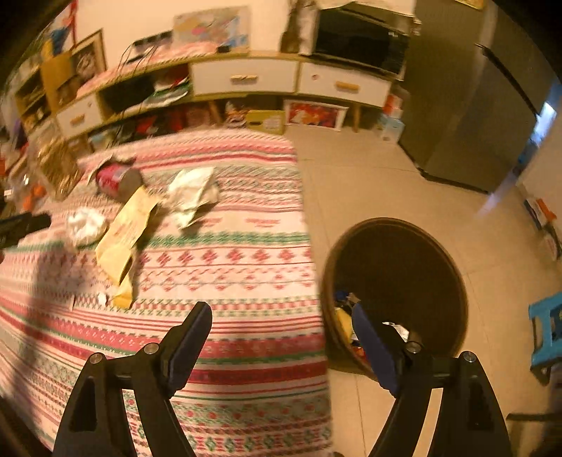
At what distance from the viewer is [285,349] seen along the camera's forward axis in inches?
7.34

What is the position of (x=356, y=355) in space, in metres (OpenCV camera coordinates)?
(0.083, 0.120, 0.209)

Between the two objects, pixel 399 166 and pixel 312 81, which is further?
pixel 399 166

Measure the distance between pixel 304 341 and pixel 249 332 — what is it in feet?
0.172

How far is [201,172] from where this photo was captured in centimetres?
23.1

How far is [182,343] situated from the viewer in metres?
0.076

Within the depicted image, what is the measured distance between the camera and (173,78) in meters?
0.694

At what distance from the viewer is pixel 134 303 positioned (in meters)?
0.188

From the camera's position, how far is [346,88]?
0.795 meters

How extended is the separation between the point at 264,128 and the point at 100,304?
95.9cm

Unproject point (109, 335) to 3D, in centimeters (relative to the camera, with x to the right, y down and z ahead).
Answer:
(-18.6, 9.4, 16.4)

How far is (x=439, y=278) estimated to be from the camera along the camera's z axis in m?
0.311

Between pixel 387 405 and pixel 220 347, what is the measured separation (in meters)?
0.499

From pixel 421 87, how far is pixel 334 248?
44.25 inches

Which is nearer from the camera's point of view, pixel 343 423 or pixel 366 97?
pixel 343 423

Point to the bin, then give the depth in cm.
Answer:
[397, 281], 40.4 cm

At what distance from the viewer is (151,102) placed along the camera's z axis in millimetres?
702

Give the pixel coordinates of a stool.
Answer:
[548, 328]

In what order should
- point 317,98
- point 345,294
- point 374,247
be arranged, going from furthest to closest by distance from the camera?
point 317,98
point 345,294
point 374,247
